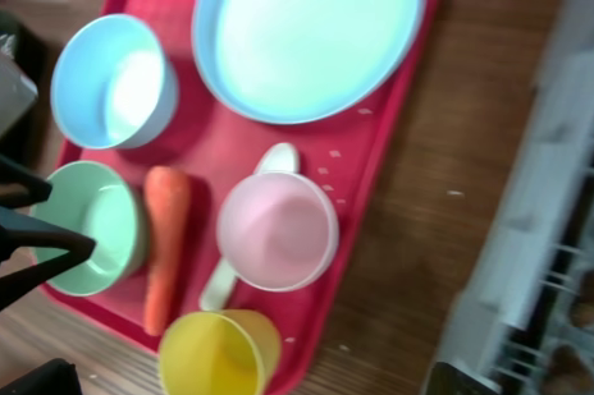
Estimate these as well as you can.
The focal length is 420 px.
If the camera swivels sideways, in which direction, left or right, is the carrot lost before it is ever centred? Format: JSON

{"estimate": "right"}

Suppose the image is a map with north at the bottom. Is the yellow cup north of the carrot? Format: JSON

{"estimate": "yes"}

